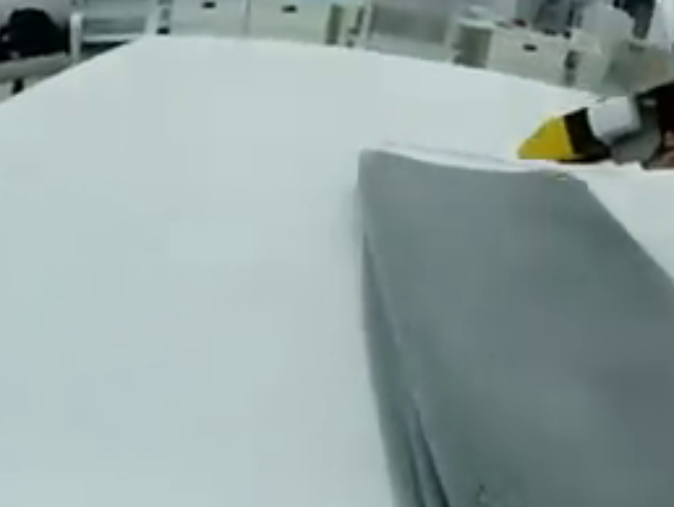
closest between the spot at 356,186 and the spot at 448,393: spot at 448,393
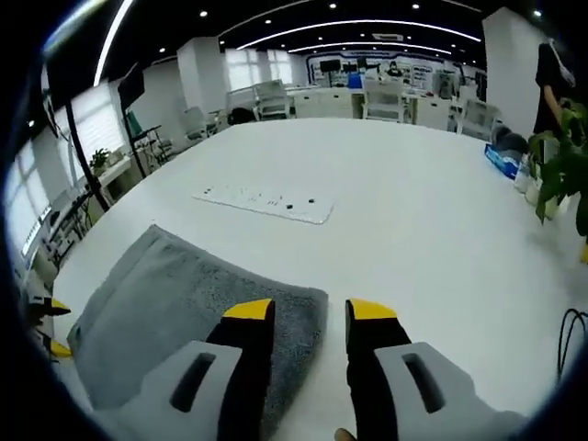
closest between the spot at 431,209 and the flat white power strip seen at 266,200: spot at 431,209
